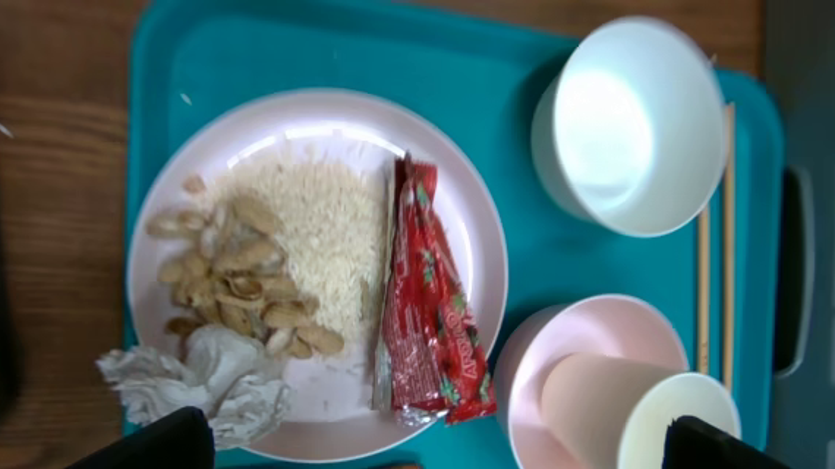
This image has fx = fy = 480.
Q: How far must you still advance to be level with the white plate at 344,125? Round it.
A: 18 centimeters
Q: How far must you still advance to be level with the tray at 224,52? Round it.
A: 19 centimeters
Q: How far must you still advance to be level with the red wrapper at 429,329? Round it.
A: 13 centimeters
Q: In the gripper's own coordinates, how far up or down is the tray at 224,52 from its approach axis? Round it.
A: 6 centimeters up
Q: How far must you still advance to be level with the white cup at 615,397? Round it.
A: 11 centimeters
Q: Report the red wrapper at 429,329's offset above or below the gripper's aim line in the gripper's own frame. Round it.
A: 6 centimeters down
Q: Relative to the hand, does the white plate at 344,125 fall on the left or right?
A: left
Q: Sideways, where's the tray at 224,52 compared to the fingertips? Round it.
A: 11 centimeters to the left
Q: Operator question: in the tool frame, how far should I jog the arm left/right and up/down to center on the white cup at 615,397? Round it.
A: 9 centimeters to the right / 9 centimeters down
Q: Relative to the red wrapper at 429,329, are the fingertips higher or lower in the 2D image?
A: lower
